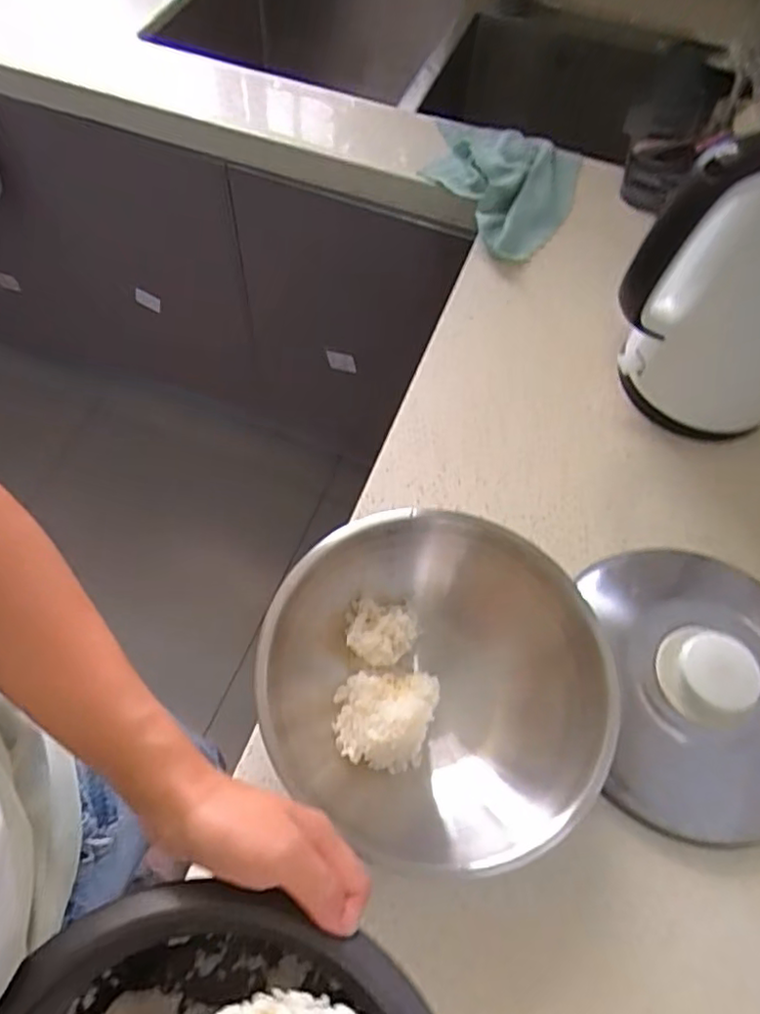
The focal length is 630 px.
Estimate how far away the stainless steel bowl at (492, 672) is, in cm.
41.8
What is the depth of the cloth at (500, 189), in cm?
69.9
